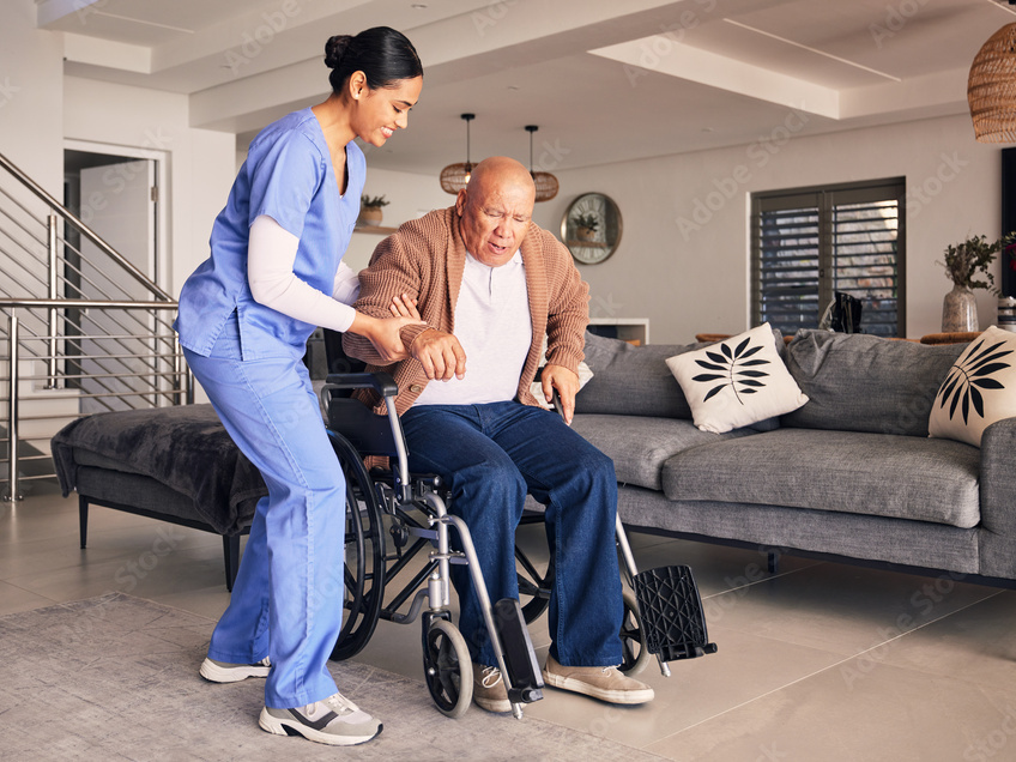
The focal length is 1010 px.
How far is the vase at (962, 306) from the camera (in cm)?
468.0
